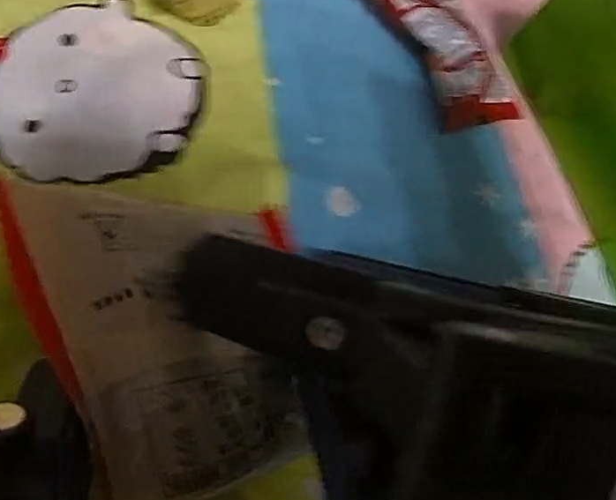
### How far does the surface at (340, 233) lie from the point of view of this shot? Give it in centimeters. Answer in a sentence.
Looking through the camera, the surface at (340, 233) is about 16.7 cm away.

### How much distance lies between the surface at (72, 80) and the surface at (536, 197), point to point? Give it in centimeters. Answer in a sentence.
Measured point to point, the surface at (72, 80) and the surface at (536, 197) are 19.3 cm apart.

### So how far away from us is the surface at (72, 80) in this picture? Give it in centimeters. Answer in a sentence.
The range from the camera to the surface at (72, 80) is 14.3 cm.

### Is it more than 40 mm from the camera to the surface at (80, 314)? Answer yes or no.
yes

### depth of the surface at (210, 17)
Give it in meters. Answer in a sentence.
The surface at (210, 17) is at a depth of 0.175 m.

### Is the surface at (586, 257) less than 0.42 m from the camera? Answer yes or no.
yes

